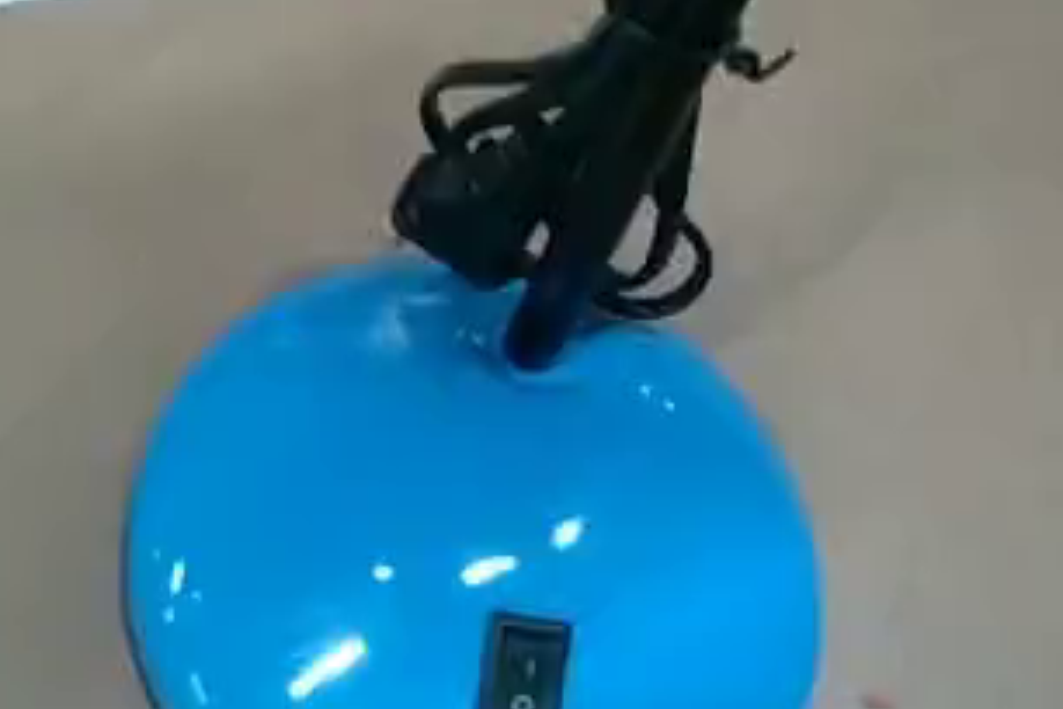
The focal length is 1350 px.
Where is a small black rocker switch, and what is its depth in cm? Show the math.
Position in the image: (526, 675)
Edge pixels: (479, 670), (562, 683)
Apparent size = √((562 - 479)² + (683 - 670)²) = 84 px
Physical size ≈ 1.4 cm
Distance = focal length × physical size / apparent size = 1350 × 1.4 / 84 = 22.5 cm
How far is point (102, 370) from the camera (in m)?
0.272
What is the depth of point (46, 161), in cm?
29.3
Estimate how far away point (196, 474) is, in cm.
25.6
